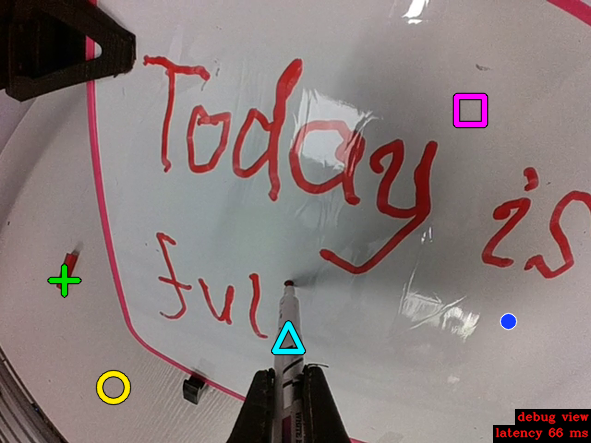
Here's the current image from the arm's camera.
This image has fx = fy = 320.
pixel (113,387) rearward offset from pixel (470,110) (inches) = 6.7
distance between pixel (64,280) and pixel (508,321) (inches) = 15.0
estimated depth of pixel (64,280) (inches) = 11.1
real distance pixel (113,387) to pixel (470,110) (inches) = 13.7
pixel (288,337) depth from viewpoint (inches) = 4.2
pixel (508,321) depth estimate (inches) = 4.4
